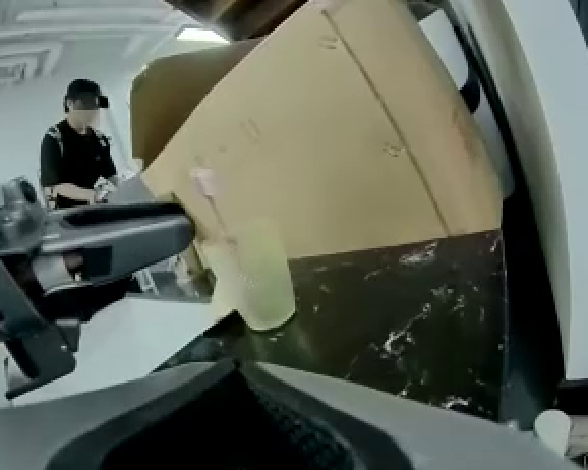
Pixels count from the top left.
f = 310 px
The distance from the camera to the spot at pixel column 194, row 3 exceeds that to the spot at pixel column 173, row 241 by 143.5 cm.
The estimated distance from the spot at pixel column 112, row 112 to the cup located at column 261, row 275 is 298.4 cm.
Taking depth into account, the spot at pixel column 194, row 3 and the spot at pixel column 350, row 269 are 213.5 cm apart.
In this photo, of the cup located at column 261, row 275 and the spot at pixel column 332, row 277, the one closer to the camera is the cup located at column 261, row 275.
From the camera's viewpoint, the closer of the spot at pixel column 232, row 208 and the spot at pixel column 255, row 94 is the spot at pixel column 255, row 94.
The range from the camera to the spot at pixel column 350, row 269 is 35.2 cm.
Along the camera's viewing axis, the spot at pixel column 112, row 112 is 245.0 cm out.
